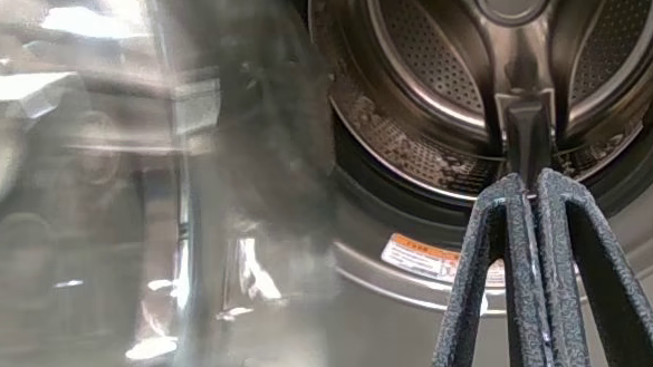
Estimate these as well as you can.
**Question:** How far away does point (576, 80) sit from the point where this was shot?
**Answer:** 1.20 m

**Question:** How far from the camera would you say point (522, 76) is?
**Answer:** 1.23 m

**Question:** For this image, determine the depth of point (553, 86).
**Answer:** 1.22 m

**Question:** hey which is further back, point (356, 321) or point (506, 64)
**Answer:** point (506, 64)

